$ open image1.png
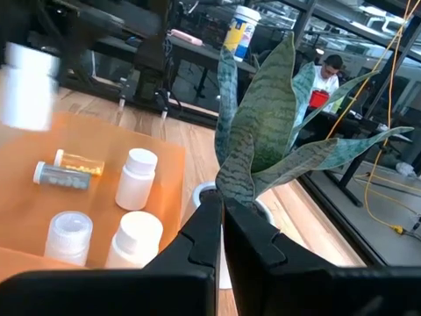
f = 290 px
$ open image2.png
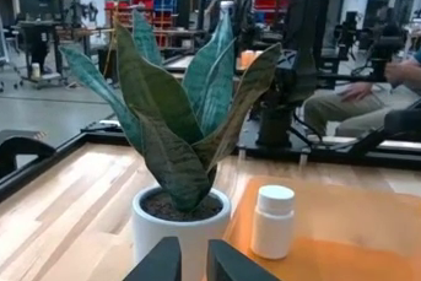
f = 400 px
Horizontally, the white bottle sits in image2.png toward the right.
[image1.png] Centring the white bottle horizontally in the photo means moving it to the right.
